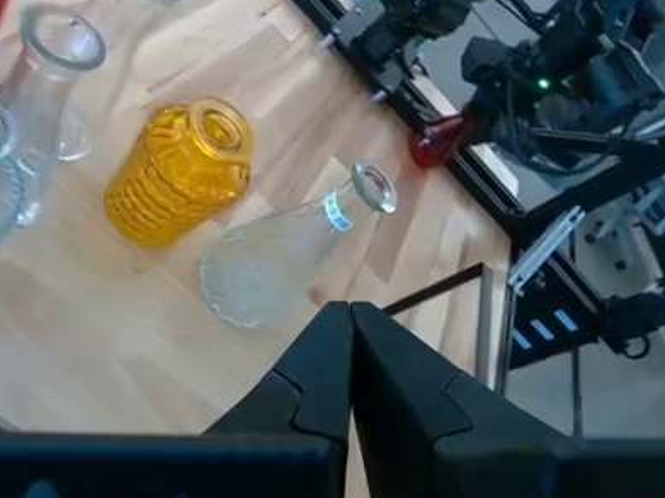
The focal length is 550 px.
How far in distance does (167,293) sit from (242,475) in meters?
0.342

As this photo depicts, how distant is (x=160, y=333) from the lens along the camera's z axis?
1.131 ft

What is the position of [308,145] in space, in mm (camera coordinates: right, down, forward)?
(-28, -119, 628)

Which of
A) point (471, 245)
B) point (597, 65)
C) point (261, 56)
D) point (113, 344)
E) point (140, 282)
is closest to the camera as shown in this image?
point (113, 344)

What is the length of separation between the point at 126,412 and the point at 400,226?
438 mm

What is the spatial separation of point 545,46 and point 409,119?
9.30 inches

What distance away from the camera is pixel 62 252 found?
32.3 cm

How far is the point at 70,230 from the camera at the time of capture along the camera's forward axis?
333 mm

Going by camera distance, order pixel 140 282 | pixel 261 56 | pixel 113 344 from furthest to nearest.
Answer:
pixel 261 56 → pixel 140 282 → pixel 113 344

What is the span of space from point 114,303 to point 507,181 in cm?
75.1

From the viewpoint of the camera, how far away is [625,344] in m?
0.930

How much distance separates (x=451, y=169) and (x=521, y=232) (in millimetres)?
148

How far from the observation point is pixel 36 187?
32.3 cm

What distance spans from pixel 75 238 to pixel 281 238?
12.8 centimetres

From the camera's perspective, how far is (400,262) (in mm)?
645

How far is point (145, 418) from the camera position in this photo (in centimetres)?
31.4

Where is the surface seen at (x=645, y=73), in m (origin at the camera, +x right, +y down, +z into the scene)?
(0.317, -0.178, 0.567)

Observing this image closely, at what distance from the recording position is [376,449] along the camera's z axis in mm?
83

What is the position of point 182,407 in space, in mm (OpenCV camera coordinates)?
(-91, 96, 333)

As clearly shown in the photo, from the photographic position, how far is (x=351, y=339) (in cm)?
8.7

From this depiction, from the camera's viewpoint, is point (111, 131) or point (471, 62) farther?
point (471, 62)

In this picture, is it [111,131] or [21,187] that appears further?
[111,131]

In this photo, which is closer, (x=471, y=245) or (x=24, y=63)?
(x=24, y=63)
